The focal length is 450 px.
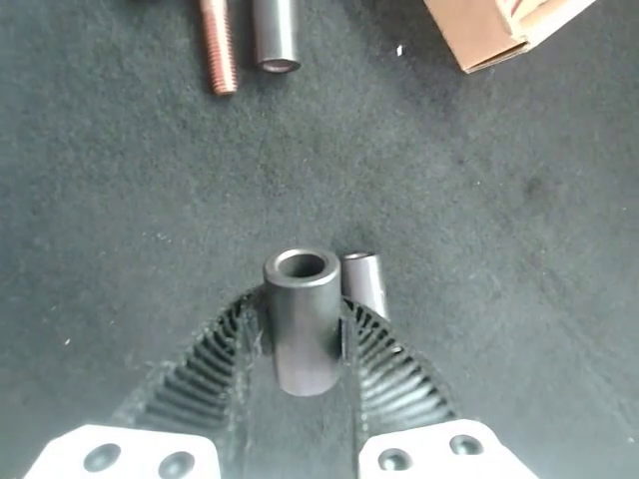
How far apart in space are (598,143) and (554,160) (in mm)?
30

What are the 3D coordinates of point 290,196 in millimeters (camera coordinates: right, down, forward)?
(-11, -16, 192)

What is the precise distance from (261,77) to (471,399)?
7.03 inches

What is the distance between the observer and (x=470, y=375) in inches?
8.67

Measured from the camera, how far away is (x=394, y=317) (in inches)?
8.18

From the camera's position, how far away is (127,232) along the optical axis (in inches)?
6.88

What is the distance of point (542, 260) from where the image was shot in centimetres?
23.0

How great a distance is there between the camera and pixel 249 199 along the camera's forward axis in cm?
18.8

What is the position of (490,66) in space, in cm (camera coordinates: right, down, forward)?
(8.4, -8.0, 21.8)

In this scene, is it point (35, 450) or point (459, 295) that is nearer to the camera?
point (35, 450)

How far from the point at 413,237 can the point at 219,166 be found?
0.09 m

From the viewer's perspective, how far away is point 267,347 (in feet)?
0.40

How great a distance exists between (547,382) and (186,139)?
212 mm

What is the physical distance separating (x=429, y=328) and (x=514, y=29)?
0.13 meters

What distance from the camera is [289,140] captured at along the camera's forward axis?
7.54 inches

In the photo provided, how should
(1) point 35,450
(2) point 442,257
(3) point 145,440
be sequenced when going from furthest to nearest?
1. (2) point 442,257
2. (1) point 35,450
3. (3) point 145,440

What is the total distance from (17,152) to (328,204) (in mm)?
119

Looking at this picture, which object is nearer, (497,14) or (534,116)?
(497,14)

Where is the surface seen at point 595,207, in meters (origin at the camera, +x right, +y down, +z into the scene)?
(0.148, -0.014, 0.239)

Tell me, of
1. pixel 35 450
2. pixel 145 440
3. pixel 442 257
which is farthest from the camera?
pixel 442 257

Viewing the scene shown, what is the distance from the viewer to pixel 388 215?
20.6cm

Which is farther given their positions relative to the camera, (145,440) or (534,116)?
(534,116)

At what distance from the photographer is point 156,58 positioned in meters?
0.18
